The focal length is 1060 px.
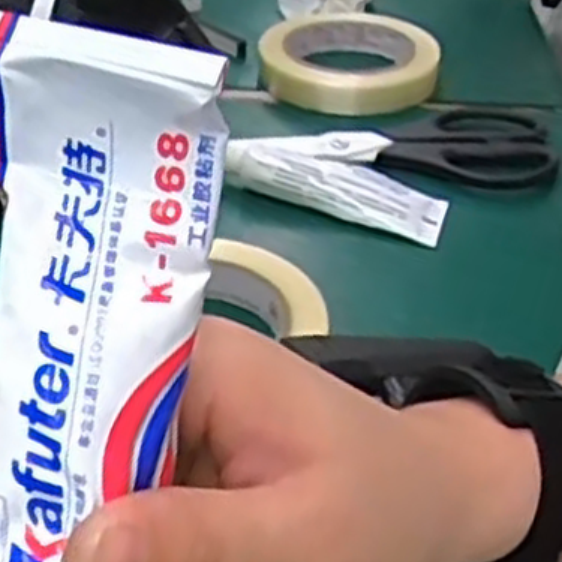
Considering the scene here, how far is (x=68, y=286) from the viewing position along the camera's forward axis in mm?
201

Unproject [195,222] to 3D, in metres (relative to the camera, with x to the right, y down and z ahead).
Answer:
(-0.016, -0.011, 0.199)

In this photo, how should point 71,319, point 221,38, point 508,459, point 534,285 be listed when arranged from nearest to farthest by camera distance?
point 71,319 → point 508,459 → point 534,285 → point 221,38

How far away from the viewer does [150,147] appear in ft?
0.655

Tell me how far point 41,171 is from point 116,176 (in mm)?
15

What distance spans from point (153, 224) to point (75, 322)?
0.024 meters

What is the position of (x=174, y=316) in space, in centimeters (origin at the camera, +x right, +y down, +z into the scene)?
(-2.0, 0.7, 20.1)

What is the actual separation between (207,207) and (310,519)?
7.2 cm

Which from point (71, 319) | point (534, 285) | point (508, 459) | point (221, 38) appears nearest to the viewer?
point (71, 319)

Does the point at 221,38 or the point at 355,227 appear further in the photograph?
the point at 221,38

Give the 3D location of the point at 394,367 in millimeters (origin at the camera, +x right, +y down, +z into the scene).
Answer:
(35, 26, 331)

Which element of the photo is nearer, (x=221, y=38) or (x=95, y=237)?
(x=95, y=237)

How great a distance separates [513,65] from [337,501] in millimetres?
580

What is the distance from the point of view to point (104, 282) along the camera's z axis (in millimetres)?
202

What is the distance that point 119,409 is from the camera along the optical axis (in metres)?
0.200

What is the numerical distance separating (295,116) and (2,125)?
0.449 m

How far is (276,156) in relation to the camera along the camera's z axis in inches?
22.18

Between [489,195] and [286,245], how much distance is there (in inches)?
4.48

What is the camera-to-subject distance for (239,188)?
0.570 metres

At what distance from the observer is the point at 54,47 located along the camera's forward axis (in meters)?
0.189

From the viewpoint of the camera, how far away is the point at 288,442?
9.20 inches

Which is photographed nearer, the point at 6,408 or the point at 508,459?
the point at 6,408

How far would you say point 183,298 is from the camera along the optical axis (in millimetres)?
202
